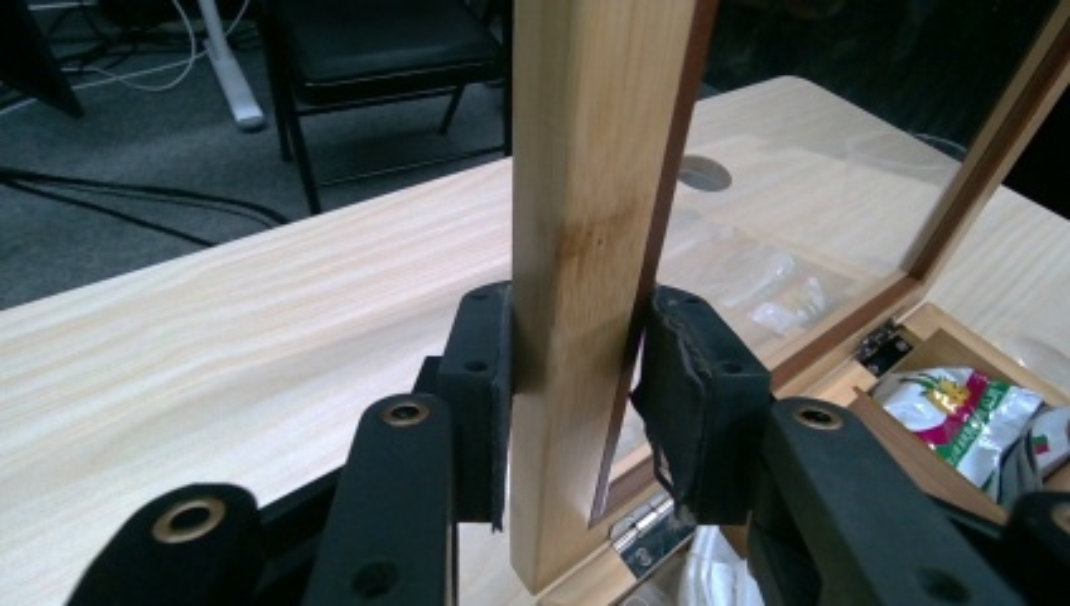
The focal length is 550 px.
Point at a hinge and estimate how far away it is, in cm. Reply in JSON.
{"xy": [647, 536], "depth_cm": 16.8}
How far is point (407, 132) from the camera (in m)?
1.52
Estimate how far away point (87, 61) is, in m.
1.58
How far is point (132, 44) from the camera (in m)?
1.68
